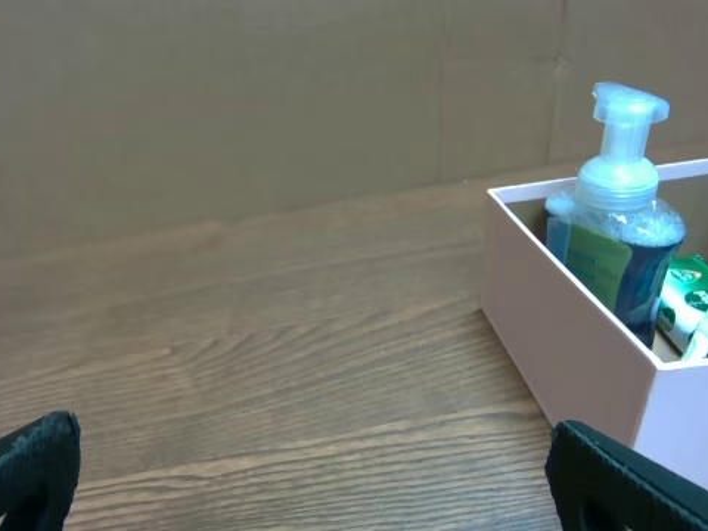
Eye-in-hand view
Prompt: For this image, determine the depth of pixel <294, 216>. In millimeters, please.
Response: 587 millimeters

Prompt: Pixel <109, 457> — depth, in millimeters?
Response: 294 millimeters

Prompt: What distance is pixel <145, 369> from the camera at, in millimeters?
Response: 367 millimeters

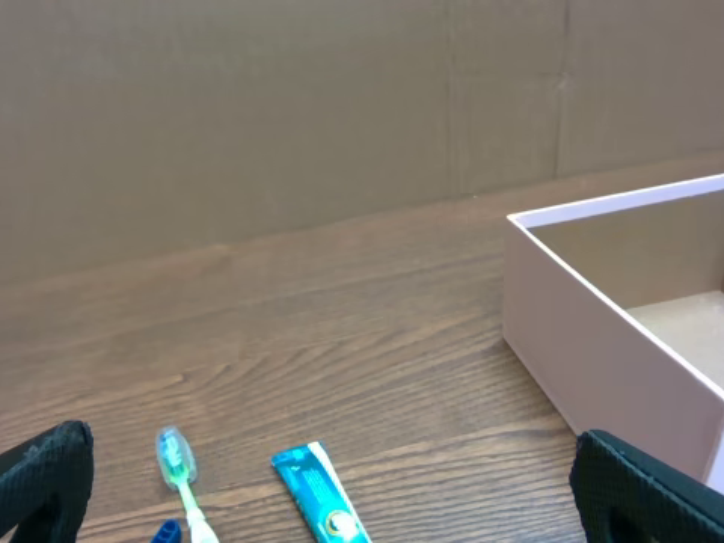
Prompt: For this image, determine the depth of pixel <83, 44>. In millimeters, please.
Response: 469 millimeters

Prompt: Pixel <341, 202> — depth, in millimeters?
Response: 611 millimeters

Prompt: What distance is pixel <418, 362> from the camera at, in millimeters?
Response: 372 millimeters

